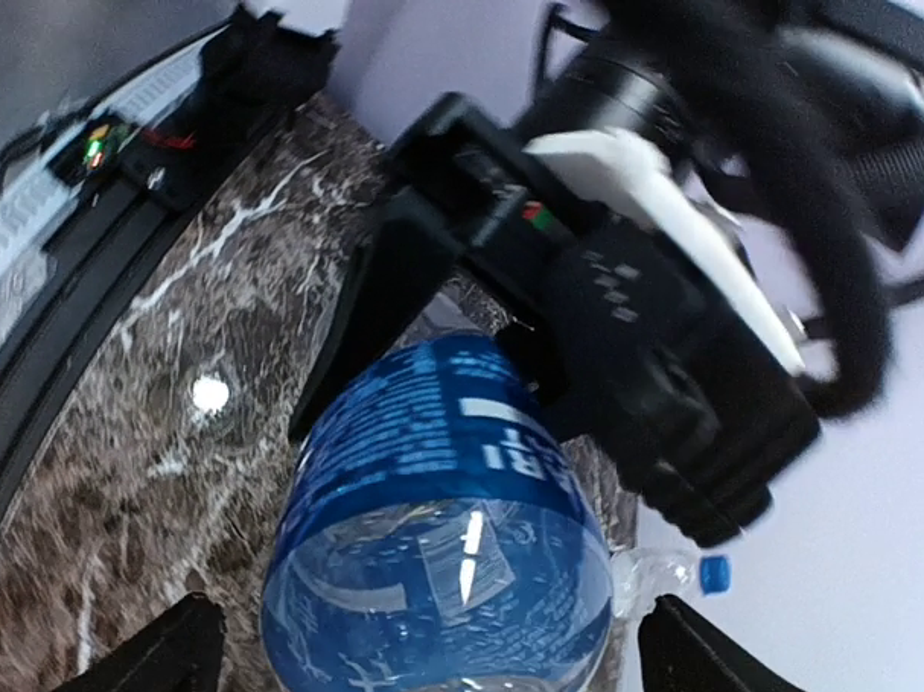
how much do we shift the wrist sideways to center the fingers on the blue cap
right by 20.3 centimeters
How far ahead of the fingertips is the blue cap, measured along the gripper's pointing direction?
16.4 centimeters
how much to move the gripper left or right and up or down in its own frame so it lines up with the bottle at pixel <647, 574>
right by 16.3 centimeters, down by 20.8 centimeters
